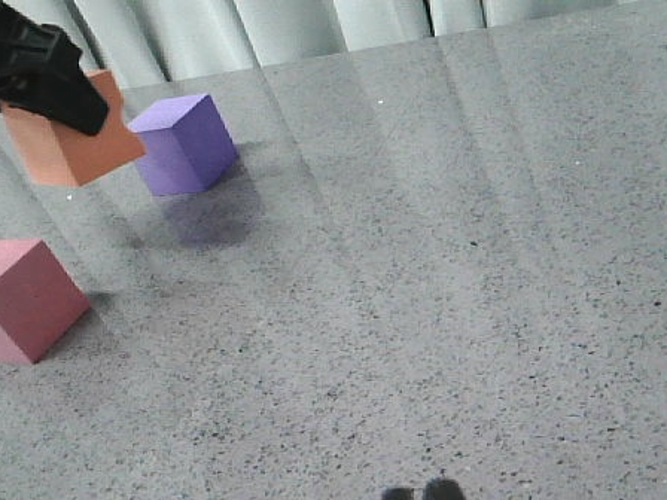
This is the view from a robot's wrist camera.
Question: To crop the pink cube at (14, 298) out of this picture while leaving the purple cube at (182, 130) in, which edge, left or right, should the crop come from?
Answer: left

Question: Which would be the incorrect pick if the instruction was 'take the one on the left in this view', the purple cube at (182, 130) or the pink cube at (14, 298)?
Answer: the purple cube

